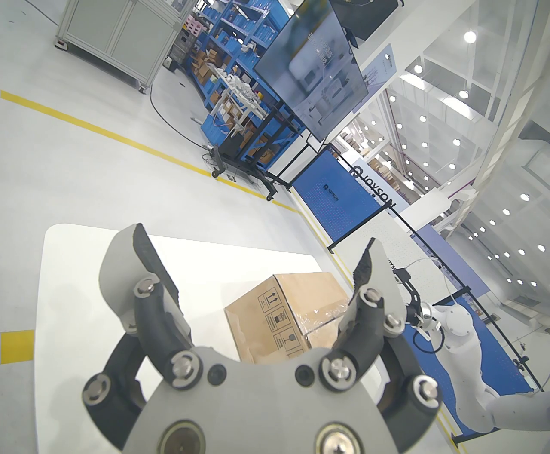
**Any idea how far the spot at pixel x=120, y=282 is from the spot at pixel x=450, y=194, in m? Tell me briefly.**
Roughly 6.21 m.

**how far is it the spot at pixel x=96, y=130 to the spot at pixel x=265, y=175
I need it in m. Tell me briefly.**
Best guess: 2.29 m.

**Along the viewing direction, how far away is the spot at pixel x=96, y=130, in m? Tell me briefly.**
Estimated at 1.49 m.

